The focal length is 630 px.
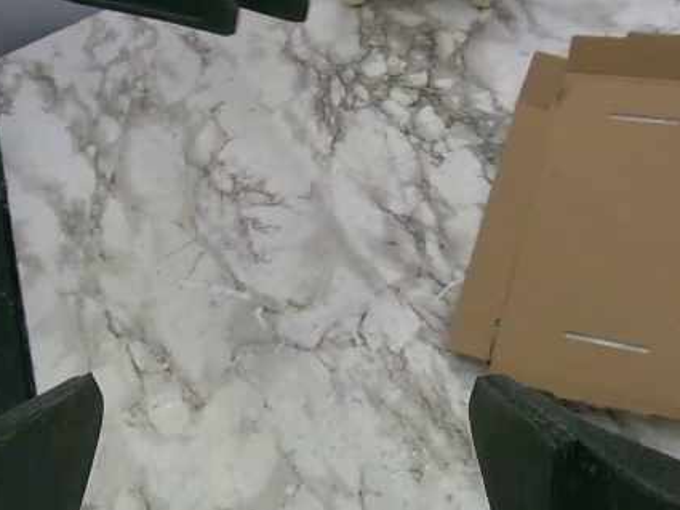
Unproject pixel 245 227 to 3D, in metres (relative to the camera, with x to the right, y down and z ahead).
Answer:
(-0.076, -0.021, 0.506)

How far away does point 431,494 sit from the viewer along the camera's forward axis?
1.178 ft

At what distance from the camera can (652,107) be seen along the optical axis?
19.59 inches

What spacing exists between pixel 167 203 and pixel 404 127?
0.210m

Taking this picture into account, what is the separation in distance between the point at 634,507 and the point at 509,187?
41.8 cm

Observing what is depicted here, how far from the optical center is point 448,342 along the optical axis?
408mm

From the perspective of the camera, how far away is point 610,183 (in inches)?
18.27

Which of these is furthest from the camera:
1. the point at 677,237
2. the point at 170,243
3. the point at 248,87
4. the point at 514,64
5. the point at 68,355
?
the point at 248,87

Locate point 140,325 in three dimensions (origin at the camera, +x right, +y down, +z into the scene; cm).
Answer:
(-15.2, 5.3, 46.9)

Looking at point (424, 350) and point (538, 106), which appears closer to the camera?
point (424, 350)

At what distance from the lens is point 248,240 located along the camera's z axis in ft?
1.632

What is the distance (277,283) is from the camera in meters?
0.468

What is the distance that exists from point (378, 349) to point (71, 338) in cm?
23.9

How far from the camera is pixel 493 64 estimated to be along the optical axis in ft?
1.834

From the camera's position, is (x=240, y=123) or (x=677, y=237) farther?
(x=240, y=123)

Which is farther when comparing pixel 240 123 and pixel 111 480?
pixel 240 123

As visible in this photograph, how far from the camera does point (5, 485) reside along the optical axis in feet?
0.316

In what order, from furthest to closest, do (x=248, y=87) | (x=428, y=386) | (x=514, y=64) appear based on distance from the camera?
(x=248, y=87) > (x=514, y=64) > (x=428, y=386)

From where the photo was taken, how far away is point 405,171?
50.8 cm

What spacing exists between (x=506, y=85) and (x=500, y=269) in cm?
18.5

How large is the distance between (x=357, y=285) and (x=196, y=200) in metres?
0.170

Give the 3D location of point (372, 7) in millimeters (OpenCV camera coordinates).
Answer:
(31, -242, 640)

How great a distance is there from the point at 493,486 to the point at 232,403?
0.308 m
